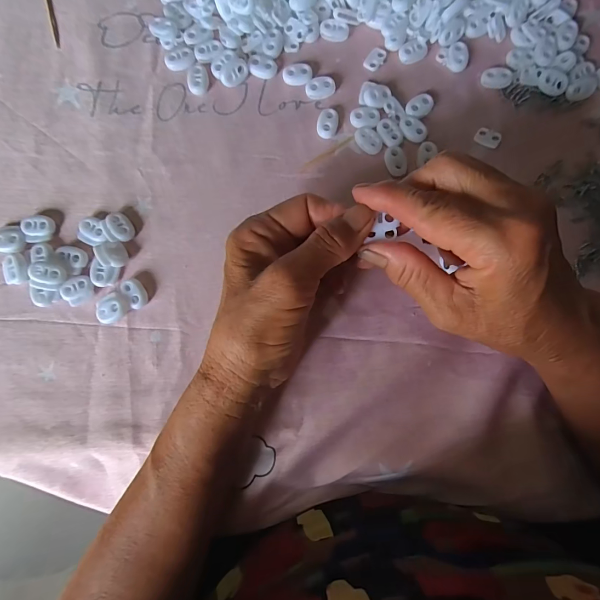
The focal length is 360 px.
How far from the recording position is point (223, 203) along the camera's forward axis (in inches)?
10.82

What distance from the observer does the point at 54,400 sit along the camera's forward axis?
0.256 meters

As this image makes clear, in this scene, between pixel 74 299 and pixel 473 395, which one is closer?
pixel 473 395

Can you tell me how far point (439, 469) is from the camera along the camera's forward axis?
0.234 meters

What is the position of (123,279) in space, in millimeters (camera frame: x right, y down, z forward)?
(-125, -14, 269)

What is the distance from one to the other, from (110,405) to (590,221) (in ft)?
1.213

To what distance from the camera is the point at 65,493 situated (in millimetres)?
278

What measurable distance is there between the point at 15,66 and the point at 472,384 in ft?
1.361

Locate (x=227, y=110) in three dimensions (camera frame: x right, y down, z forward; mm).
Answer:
(-54, -143, 289)

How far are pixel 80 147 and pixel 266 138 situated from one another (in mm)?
139

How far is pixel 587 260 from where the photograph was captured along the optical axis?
255 mm

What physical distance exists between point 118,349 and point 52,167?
147 mm

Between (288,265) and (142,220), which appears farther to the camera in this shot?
(142,220)

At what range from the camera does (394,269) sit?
0.198 metres

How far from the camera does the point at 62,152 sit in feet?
0.946

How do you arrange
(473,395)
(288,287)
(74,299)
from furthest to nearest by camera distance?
(74,299) → (473,395) → (288,287)

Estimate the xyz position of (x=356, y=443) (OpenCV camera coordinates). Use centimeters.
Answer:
(3.9, 9.8, 24.0)

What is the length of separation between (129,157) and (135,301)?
0.360 ft

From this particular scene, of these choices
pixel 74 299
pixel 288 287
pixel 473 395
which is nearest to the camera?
pixel 288 287

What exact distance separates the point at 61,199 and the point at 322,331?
216 millimetres

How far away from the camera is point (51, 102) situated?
0.965 ft

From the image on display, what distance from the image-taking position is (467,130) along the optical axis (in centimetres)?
27.6

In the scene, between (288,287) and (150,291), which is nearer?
(288,287)
